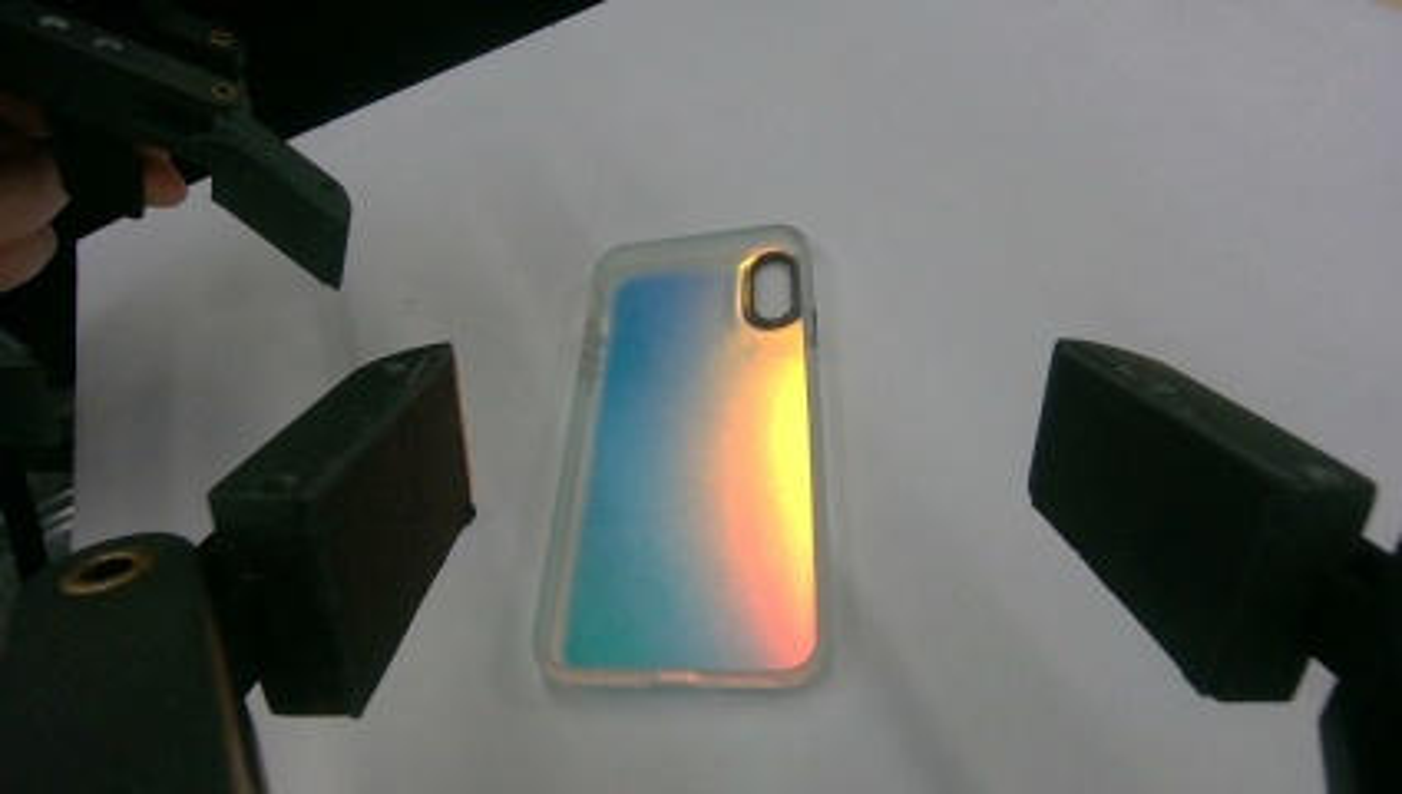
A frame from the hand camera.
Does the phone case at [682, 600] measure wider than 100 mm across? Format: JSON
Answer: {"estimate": false}
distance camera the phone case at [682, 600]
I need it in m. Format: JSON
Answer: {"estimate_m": 0.187}
